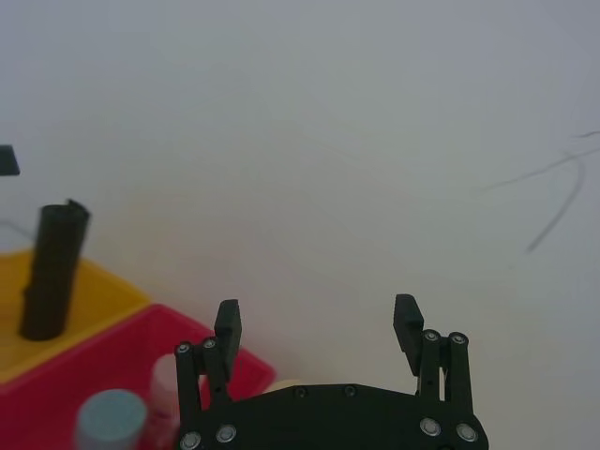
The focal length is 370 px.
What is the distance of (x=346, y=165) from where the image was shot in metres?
0.45

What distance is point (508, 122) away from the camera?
39.8 cm

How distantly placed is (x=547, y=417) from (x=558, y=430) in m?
0.02

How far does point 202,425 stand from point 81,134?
1.885 ft

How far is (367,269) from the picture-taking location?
463 millimetres

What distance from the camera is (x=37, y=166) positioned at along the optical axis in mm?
585

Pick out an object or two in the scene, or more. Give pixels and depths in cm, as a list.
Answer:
- plain white wall (328,140): 45.2 cm

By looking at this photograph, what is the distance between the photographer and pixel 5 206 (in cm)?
62.7

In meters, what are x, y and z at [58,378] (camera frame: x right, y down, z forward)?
(-0.227, 0.145, 0.343)

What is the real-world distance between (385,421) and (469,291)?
0.38 meters

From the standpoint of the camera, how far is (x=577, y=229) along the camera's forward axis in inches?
15.56

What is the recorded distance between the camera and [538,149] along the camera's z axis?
0.40 metres

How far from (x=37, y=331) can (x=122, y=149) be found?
26.2cm

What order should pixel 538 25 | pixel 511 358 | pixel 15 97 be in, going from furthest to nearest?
pixel 15 97 → pixel 511 358 → pixel 538 25

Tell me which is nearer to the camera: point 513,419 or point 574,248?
point 574,248

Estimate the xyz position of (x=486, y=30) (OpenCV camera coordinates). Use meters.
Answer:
(0.198, -0.207, 0.390)

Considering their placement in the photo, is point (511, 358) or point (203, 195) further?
point (203, 195)

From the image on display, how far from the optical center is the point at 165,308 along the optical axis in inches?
18.29
